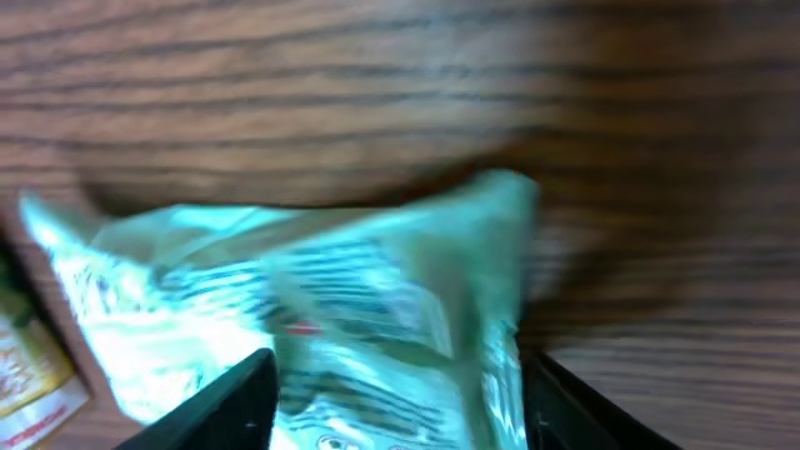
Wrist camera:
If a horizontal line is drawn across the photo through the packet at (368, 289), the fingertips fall below it.
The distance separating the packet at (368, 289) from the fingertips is 21 mm.
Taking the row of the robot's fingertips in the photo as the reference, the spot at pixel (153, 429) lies below it.
